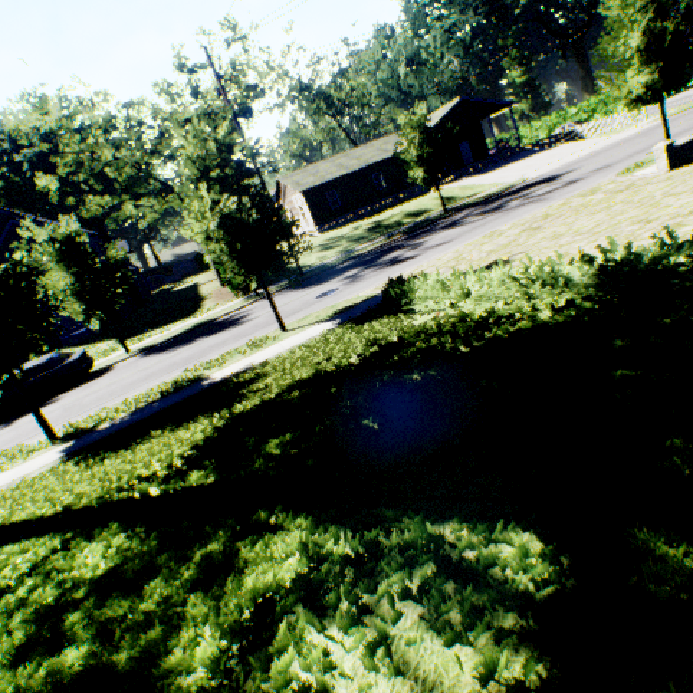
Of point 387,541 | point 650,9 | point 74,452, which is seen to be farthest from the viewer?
point 650,9

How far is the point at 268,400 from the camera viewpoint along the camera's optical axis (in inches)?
304

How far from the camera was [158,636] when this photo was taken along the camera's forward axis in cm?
295

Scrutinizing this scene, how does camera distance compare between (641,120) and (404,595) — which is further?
(641,120)

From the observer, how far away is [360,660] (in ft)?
7.28

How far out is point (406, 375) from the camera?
5479 millimetres

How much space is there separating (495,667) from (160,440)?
780 cm

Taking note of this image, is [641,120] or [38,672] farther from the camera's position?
[641,120]

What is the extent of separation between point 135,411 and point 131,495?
7.17 m

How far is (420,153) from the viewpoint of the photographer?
25232 millimetres

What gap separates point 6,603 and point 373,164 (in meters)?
43.9

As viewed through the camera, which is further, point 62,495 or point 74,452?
point 74,452

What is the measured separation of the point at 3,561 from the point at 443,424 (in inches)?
223

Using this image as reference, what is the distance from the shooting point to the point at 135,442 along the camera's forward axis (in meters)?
9.70

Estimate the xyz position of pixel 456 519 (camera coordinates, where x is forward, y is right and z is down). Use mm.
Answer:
(2731, 648, 1010)

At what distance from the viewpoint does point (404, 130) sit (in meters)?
24.8

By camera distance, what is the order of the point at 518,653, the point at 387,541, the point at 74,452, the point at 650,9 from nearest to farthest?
the point at 518,653, the point at 387,541, the point at 74,452, the point at 650,9

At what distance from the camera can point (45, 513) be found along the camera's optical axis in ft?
23.5

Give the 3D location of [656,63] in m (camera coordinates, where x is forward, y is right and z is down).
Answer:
(15.99, 11.29, -10.31)

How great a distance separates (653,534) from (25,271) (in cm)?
1504

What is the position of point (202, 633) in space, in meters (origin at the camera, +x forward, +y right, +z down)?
(2.79, -0.84, 1.66)

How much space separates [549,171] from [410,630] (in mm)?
30371

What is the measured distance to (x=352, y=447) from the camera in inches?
167
